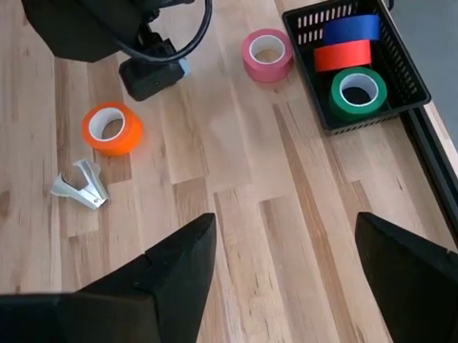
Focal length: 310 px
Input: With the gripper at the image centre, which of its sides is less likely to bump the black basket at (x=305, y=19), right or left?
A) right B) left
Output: B
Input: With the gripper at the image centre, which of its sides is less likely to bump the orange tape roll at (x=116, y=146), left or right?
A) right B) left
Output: A
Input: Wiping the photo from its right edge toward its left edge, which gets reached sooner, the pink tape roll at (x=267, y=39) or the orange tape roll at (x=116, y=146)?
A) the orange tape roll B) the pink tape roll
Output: B
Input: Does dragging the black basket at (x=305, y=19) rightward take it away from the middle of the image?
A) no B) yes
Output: B
